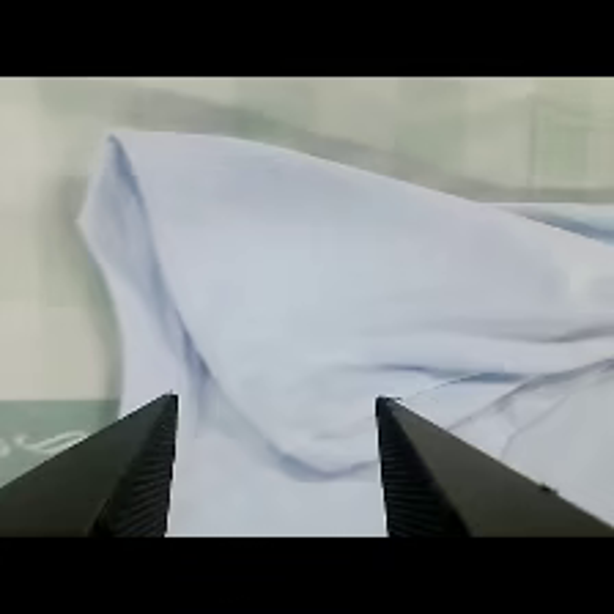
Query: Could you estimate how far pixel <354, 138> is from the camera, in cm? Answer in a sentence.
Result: The camera sees pixel <354, 138> at a depth of 30.1 cm.
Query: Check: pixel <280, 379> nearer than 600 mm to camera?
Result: yes
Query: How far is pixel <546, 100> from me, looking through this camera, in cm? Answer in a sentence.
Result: In camera coordinates, pixel <546, 100> has a depth of 33.7 cm.
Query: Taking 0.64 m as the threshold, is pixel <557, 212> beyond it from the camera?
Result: no
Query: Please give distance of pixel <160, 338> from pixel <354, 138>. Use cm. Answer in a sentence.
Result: The distance of pixel <160, 338> from pixel <354, 138> is about 12.6 cm.
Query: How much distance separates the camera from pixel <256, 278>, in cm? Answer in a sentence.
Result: In camera coordinates, pixel <256, 278> has a depth of 29.1 cm.
